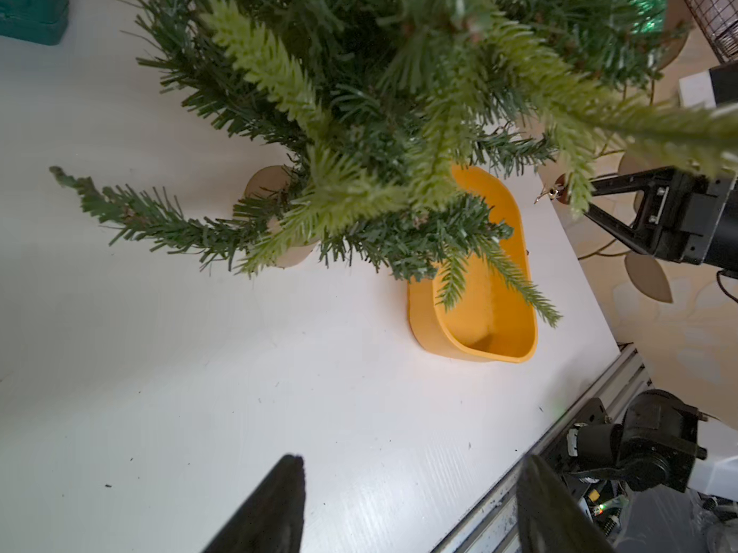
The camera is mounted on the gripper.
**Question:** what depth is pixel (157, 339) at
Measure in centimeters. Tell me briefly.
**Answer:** The z-distance from the camera to pixel (157, 339) is 29.1 centimeters.

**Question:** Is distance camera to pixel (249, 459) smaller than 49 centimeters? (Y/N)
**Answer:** Y

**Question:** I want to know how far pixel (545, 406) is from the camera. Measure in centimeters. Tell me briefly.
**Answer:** In this image, the depth of pixel (545, 406) is roughly 47.1 centimeters.

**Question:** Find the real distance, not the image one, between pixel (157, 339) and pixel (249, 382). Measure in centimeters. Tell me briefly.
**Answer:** The Euclidean distance from pixel (157, 339) to pixel (249, 382) measures 7.4 centimeters.

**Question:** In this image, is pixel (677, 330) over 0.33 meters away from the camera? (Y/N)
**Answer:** Y

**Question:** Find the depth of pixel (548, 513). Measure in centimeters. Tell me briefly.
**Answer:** Looking through the camera, pixel (548, 513) is about 7.0 centimeters away.

